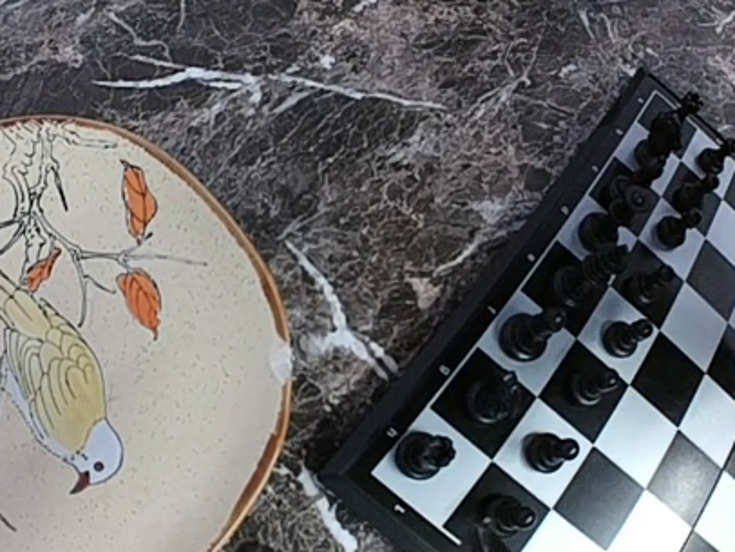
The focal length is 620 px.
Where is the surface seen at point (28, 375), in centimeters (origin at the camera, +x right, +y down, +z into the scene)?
(-12.7, 3.9, 20.8)

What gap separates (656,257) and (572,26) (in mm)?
159

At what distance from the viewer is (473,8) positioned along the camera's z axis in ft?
1.082

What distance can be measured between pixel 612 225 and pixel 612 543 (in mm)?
135

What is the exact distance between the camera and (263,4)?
0.993 ft

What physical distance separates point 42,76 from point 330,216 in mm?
159

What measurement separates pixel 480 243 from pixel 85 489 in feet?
0.631

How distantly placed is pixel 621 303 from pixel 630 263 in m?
0.021

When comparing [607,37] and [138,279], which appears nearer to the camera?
[138,279]

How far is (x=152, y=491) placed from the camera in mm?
202

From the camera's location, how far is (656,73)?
342 mm

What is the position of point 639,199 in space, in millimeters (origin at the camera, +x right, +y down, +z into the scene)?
(128, -34, 272)

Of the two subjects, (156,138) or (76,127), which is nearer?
(76,127)

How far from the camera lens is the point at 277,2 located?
305 mm

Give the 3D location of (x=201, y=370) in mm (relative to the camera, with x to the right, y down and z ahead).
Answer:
(-61, 35, 222)

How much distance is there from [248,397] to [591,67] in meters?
0.263

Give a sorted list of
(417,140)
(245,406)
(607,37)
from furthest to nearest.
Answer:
(607,37) → (417,140) → (245,406)

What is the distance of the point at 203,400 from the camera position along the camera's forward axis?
0.714 feet

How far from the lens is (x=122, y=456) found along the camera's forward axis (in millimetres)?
206

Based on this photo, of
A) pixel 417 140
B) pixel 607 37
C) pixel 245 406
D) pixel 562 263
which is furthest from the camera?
pixel 607 37

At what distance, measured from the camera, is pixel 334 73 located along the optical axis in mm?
294

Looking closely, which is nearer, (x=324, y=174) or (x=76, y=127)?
(x=76, y=127)

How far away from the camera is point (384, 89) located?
0.296 m
